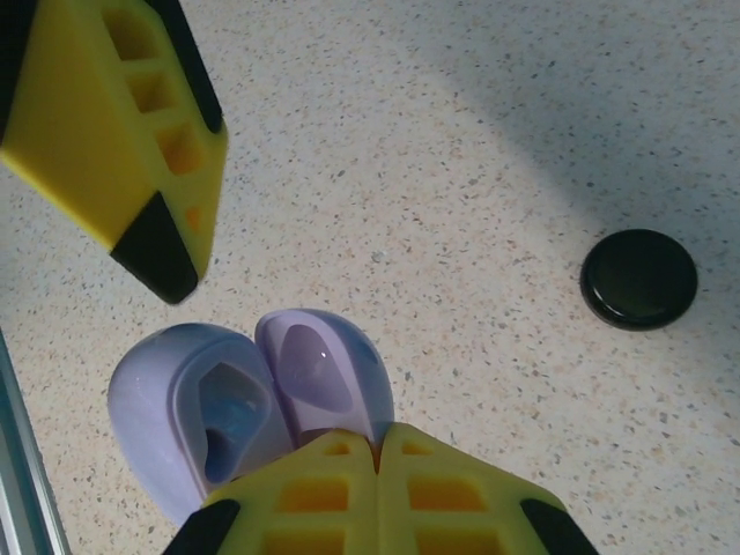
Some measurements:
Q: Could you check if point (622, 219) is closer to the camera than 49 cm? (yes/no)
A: yes
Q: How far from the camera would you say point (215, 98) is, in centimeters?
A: From the lens, point (215, 98) is about 10.8 cm away.
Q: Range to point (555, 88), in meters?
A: In this image, the depth of point (555, 88) is roughly 0.261 m.
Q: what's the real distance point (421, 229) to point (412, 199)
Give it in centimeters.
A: The distance separating point (421, 229) and point (412, 199) is roughly 2.1 cm.
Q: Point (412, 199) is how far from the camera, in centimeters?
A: From the viewpoint of this photo, point (412, 199) is 27.5 cm away.
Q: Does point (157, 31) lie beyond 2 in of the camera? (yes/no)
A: yes
